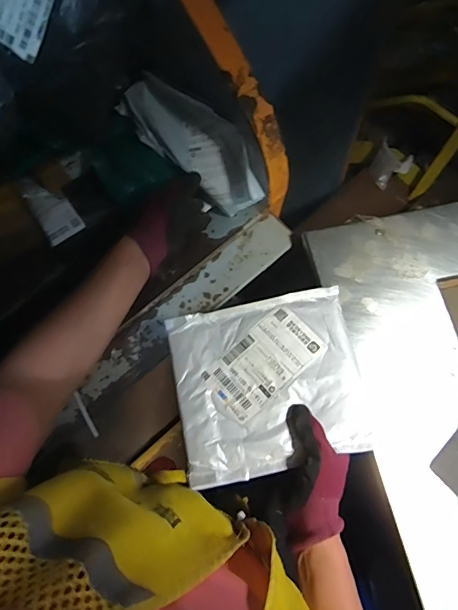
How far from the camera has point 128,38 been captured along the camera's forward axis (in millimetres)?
484

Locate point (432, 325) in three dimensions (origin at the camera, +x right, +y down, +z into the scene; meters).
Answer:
(0.266, 0.027, 0.559)

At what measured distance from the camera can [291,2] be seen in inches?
46.27

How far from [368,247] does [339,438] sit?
0.27m

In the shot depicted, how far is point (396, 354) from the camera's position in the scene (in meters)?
0.54

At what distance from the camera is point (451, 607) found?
17.92 inches

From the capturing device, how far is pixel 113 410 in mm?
1229

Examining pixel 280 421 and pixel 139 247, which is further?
pixel 139 247

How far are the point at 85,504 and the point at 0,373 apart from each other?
16.2 cm

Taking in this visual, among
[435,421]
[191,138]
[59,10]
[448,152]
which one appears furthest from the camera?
[448,152]

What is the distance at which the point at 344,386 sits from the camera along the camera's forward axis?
45.8 cm

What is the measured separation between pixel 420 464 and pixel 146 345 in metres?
0.37

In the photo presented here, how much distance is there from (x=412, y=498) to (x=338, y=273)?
0.29 metres

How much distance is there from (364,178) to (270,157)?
1.19 meters

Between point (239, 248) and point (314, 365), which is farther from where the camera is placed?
point (239, 248)

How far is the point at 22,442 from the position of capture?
341 millimetres

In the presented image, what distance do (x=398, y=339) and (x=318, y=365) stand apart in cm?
14.2

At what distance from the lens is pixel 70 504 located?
0.30 m

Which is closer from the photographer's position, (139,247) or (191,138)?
(139,247)

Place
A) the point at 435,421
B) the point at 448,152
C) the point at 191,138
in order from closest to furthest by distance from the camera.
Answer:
the point at 435,421, the point at 191,138, the point at 448,152

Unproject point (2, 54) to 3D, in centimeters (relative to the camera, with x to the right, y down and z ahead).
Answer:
(-25.6, -28.2, 48.3)

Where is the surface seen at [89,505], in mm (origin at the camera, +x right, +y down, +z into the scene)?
(-101, 146, 311)

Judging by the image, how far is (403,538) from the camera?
0.48 meters
